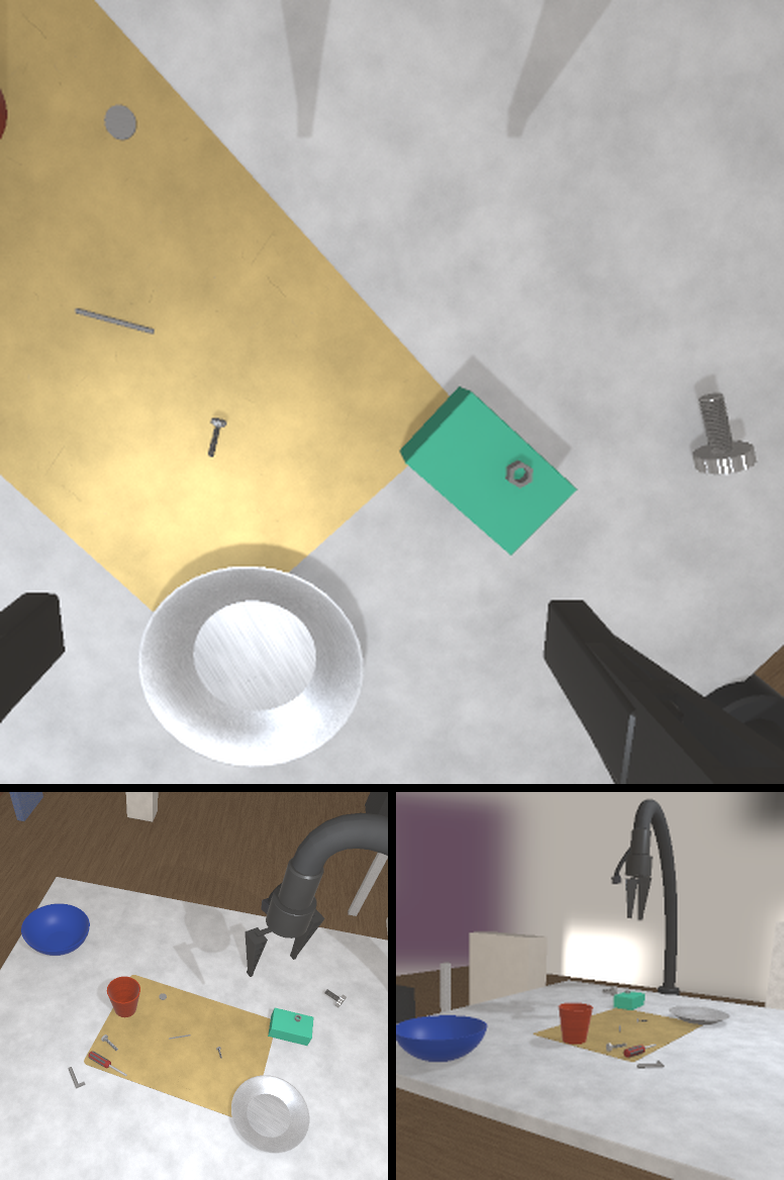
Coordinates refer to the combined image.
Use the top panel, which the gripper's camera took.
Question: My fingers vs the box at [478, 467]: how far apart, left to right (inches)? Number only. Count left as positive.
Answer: -3.9

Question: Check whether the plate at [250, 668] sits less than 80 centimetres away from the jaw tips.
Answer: yes

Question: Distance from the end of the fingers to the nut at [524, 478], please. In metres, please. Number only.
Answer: 0.289

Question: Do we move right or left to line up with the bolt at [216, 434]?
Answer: left

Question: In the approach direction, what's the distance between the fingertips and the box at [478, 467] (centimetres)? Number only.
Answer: 25.8

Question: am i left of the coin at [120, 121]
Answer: no

